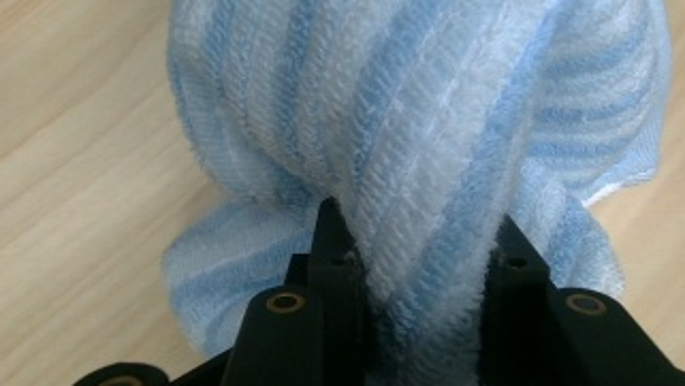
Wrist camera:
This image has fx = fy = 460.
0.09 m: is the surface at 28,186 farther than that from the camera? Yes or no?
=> Yes.
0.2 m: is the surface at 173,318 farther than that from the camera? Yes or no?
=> No.
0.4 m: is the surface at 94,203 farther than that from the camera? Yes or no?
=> No.
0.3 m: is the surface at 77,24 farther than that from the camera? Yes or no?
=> No.
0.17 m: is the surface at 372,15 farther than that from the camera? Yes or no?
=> No.
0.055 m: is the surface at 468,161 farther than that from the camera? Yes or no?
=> Yes.
